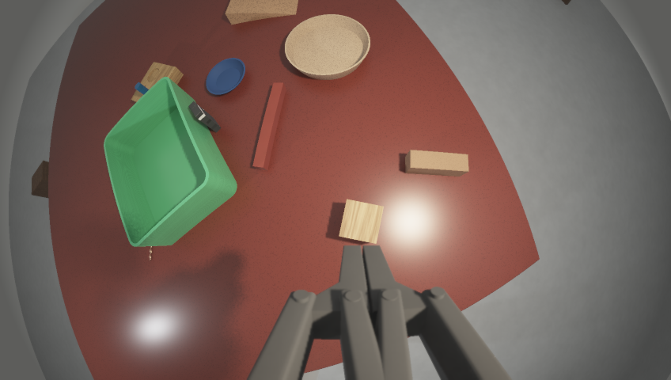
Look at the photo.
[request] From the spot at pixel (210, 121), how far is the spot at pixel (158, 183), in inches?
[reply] 5.9 inches
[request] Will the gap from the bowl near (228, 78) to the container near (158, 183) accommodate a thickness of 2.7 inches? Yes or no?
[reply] no
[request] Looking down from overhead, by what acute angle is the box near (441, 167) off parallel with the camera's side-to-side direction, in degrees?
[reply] 3 degrees
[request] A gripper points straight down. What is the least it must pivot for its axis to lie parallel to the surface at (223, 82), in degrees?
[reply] 90 degrees
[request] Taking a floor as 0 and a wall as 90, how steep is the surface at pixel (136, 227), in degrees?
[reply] 90 degrees
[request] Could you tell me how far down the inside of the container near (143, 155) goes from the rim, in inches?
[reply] 3.0 inches
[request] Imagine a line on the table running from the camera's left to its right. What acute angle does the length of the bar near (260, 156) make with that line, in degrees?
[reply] 81 degrees
